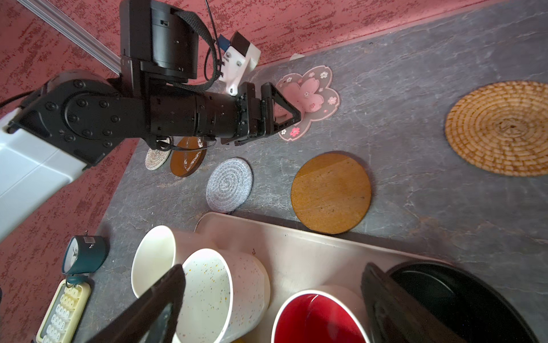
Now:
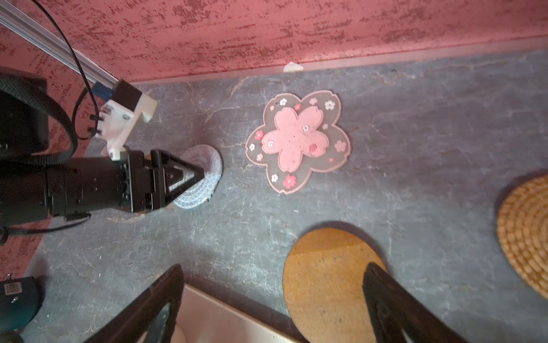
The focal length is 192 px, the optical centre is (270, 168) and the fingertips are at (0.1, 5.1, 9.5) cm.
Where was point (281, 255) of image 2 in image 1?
[290, 182]
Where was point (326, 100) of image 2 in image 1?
[321, 72]
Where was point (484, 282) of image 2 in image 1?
[438, 168]
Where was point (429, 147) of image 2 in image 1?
[397, 89]
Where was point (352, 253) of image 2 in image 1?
[341, 166]
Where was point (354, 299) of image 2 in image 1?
[343, 195]
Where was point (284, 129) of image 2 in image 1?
[290, 98]
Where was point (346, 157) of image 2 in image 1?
[337, 106]
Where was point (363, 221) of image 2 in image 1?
[350, 147]
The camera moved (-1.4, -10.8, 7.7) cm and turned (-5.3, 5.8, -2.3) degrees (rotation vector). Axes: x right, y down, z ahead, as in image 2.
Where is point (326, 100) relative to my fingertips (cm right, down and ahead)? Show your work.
In image 1: (321, 72)
Lens distortion: small, but non-square pixels can throw off triangulation
Estimated depth ~ 28.5 cm
Right of the camera ~ 8.4 cm
Down from the camera ~ -9.4 cm
From the fingertips = (right, down, depth) - fingertips = (8.4, -9.4, 28.5) - (0.1, 5.1, 9.5) = (8.3, -14.5, 19.0) cm
Between the fingers? no
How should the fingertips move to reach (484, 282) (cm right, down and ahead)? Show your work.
In image 1: (438, 168)
Lens distortion: small
With the camera's turn undone = (438, 168) rotated by (5.3, -5.8, 2.3) degrees = (407, 157)
Parallax in y = 157 - 282 = -125 px
Pixels from centre = 157 - 168 = -11 px
Depth = (focal length * move down - pixels from centre * move ahead) / parallax = (192 * (-10.8) - (-11) * 7.7) / (-125) = (-2073.6 - (-84.7)) / (-125) = -1988.9 / (-125) = 15.9 cm
Right of the camera ~ 17.8 cm
Down from the camera ~ 8.8 cm
From the fingertips = (right, down, depth) - fingertips = (17.8, 8.8, 15.9) - (0.1, 5.1, 9.5) = (17.7, 3.7, 6.4) cm
Between the fingers? no
